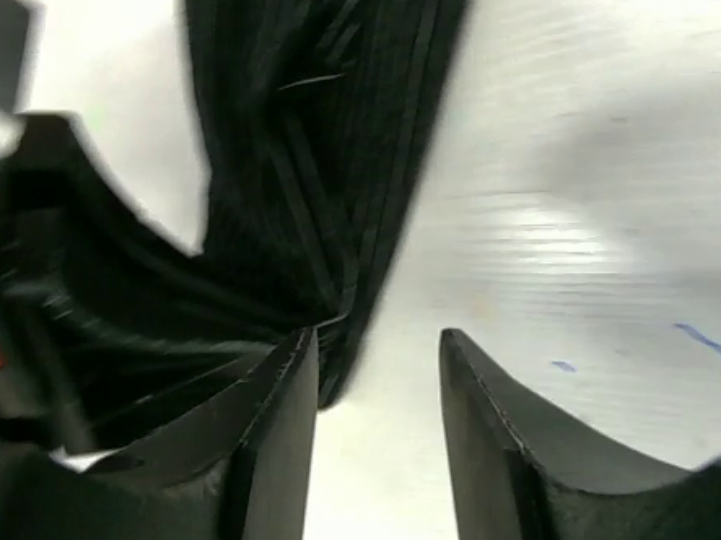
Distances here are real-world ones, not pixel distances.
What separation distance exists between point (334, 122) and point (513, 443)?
15.1cm

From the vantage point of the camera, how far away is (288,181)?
226mm

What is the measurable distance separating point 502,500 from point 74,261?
11.3 centimetres

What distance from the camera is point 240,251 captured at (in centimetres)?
25.3

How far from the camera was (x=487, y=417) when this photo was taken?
95 millimetres

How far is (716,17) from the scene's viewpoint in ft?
0.466

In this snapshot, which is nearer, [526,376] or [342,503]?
[526,376]

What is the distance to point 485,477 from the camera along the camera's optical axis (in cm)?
9.3

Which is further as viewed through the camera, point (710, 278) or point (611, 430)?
point (611, 430)

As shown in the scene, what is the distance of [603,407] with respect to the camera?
7.58 inches

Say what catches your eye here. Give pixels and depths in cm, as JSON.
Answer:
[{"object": "cloth", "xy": [321, 41], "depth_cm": 20.2}]

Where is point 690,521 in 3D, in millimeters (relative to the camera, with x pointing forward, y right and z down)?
(37, 19, 15)

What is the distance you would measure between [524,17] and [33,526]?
0.169 metres

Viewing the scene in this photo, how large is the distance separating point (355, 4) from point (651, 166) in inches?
3.87

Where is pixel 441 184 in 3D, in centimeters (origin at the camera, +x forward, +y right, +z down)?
(20.2, 2.6, -2.7)

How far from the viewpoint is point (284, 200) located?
229 mm

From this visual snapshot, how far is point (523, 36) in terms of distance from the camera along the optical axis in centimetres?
17.1

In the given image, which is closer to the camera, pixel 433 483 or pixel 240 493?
pixel 240 493
